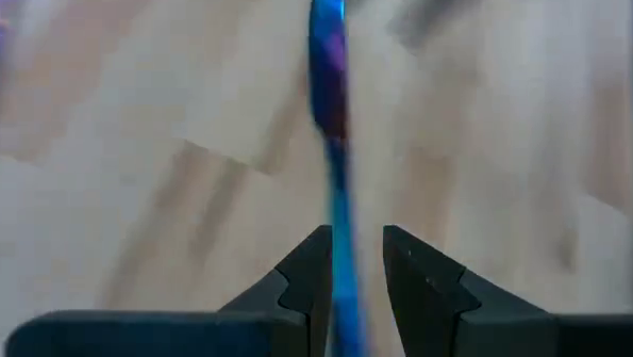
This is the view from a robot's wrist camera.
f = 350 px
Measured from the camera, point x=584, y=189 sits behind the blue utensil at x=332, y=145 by 0.06m.
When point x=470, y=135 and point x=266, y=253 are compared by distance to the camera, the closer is point x=266, y=253.
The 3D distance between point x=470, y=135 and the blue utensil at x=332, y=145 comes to 0.10m.
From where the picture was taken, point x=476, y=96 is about 0.24m away.
